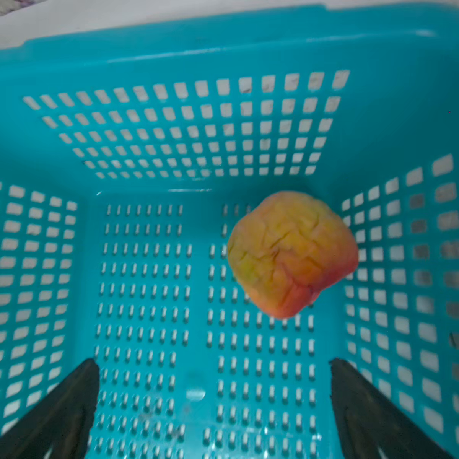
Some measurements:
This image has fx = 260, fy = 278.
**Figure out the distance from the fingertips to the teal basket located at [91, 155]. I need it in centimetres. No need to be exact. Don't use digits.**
sixteen centimetres

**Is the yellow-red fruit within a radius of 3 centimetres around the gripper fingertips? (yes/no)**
no

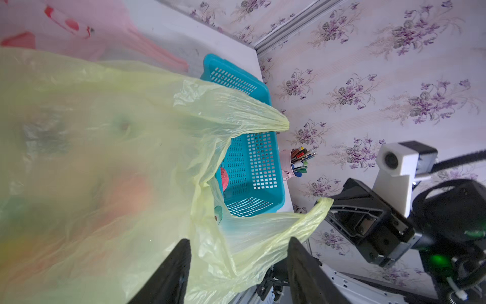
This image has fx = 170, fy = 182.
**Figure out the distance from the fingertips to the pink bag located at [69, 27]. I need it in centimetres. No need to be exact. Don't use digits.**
forty centimetres

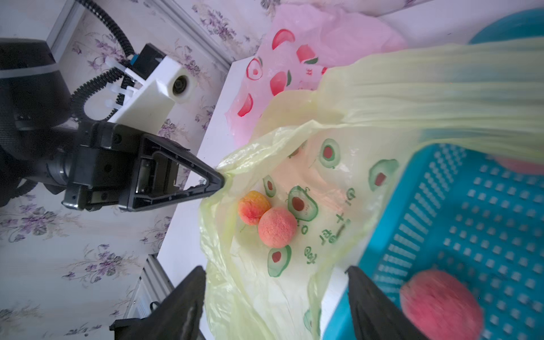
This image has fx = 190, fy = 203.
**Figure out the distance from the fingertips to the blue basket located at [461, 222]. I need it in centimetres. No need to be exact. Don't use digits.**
twenty-five centimetres

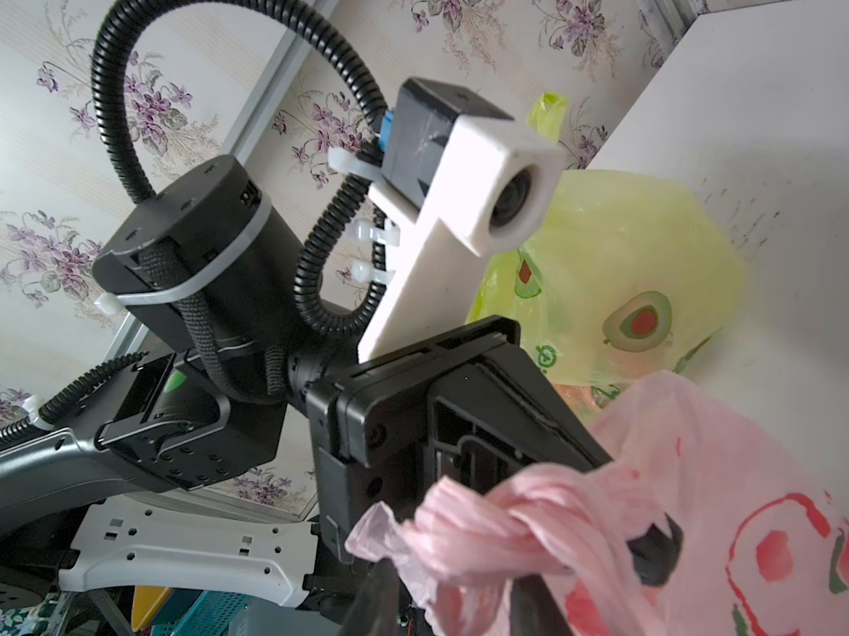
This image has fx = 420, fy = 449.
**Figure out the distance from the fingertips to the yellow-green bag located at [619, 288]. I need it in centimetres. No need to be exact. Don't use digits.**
twenty-six centimetres

